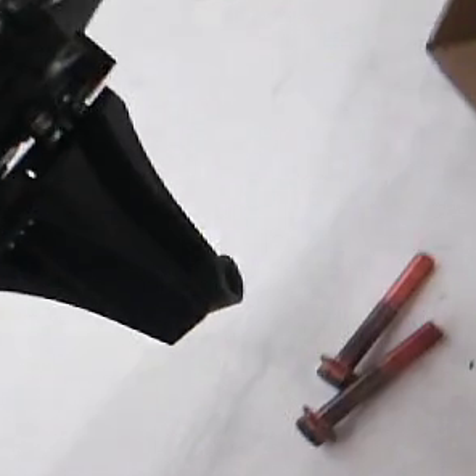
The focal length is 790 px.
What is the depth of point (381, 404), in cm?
32.7
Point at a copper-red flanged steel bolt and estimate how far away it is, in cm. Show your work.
Position in the image: (335, 369)
Opposite edges: (328, 382), (421, 253)
Apparent size = √((421 - 328)² + (382 - 253)²) = 159 px
Actual size ≈ 6.9 cm
Distance = focal length × actual size / apparent size = 790 × 6.9 / 159 = 34.3 cm
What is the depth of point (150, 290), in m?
0.227
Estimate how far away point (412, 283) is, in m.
0.339
